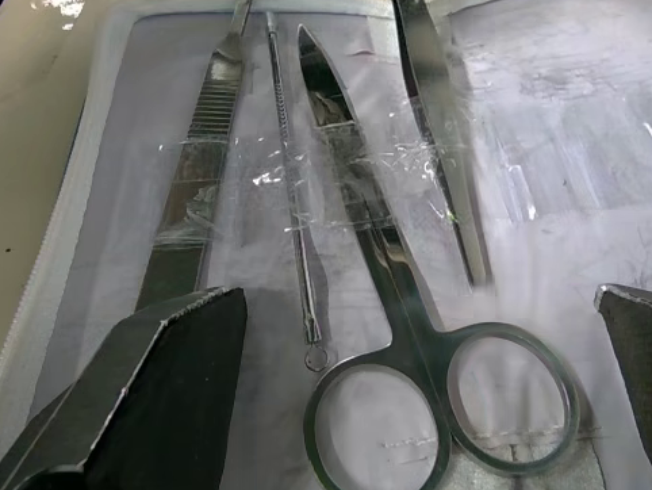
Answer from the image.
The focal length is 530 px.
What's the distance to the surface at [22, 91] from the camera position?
about 0.169 m
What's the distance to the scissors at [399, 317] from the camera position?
about 0.106 m
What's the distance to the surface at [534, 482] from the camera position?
about 0.084 m
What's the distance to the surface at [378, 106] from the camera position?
about 0.146 m
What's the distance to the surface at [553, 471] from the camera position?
about 0.084 m
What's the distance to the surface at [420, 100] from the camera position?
about 0.143 m
